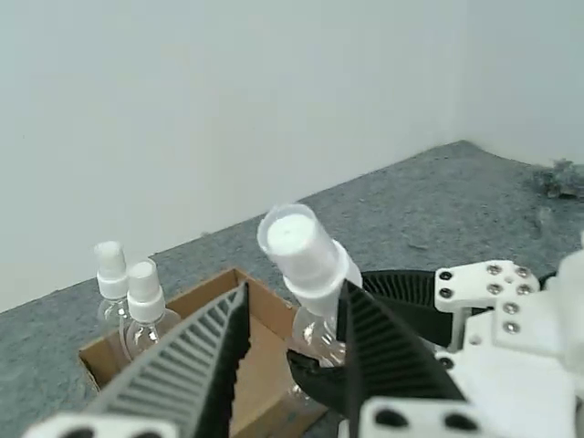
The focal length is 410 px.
Prompt: What's the range from the camera to the spot at (336, 49) (centimetres)? Roughly is fine.
Response: 62 centimetres

Prompt: So how far away from us is the spot at (193, 239) in this picture (centimetres)? Roughly is fine.
Response: 59 centimetres

Prompt: Which of these two is further from the camera: the spot at (21, 285), the spot at (555, 199)?
Response: the spot at (555, 199)

Prompt: The spot at (203, 199) from the spot at (336, 49), distance (centimetres)? Roughly is fine.
Response: 30 centimetres

Prompt: So how far away from us is the spot at (203, 199) in this picture (centimetres)? Roughly is fine.
Response: 58 centimetres

Prompt: Is the camera more than 20 centimetres away from the spot at (139, 88)? Answer yes or no.
Response: yes

Prompt: Is the spot at (459, 249) less than 100 centimetres away from where the picture was taken? Answer yes or no.
Response: yes

